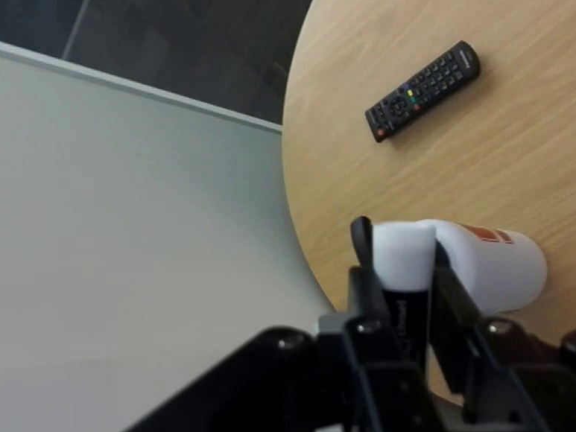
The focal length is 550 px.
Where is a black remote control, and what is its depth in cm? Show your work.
Position in the image: (454, 70)
Endpoints: (371, 130), (476, 54)
Size in the image = sqrt((476 - 371)**2 + (130 - 54)**2) = 130 px
True size ~ 15.6 cm
Distance = focal length * true size / size in the image = 550 * 15.6 / 130 = 66.0 cm
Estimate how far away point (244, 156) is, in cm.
114.8
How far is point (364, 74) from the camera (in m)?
0.771
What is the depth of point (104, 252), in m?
0.631
